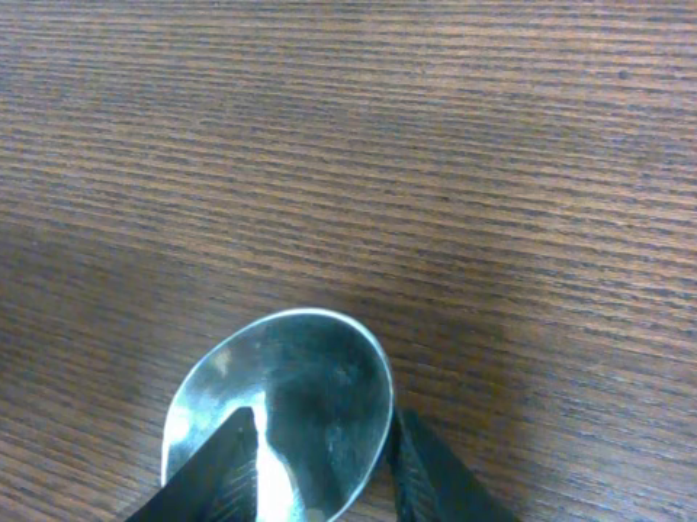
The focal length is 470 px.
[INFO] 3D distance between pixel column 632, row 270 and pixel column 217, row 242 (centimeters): 9.0
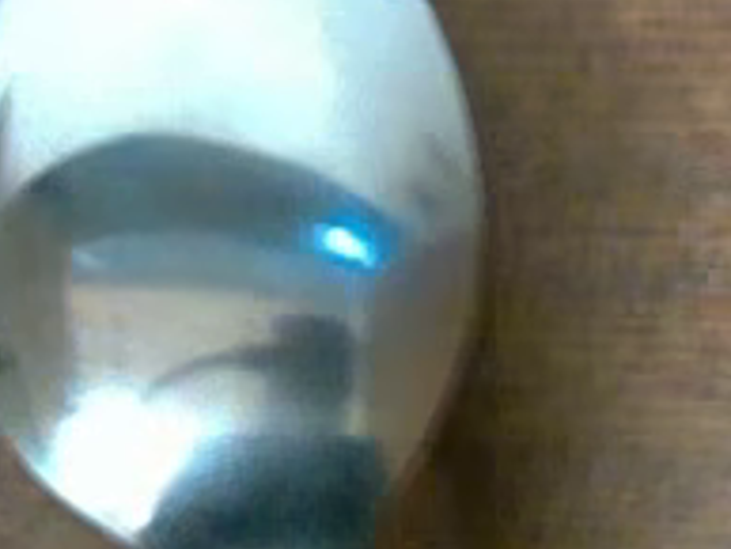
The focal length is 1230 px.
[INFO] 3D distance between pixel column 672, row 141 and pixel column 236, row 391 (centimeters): 4.2
